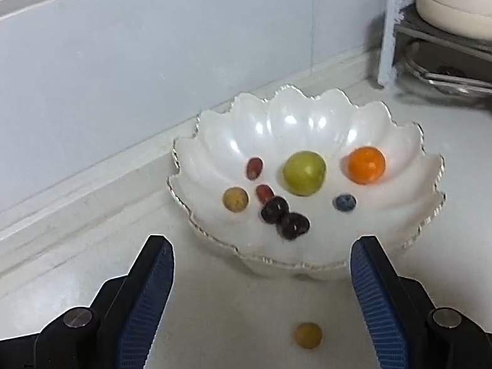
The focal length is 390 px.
- If this photo were printed on thin paper and viewed from the front, which side would the white scalloped bowl @ x=330, y=125 be on, left or right?
- Right.
- If this photo were cut into a left photo and a right photo, which one, left or right, would the white scalloped bowl @ x=330, y=125 mostly be missing from?
- Left.
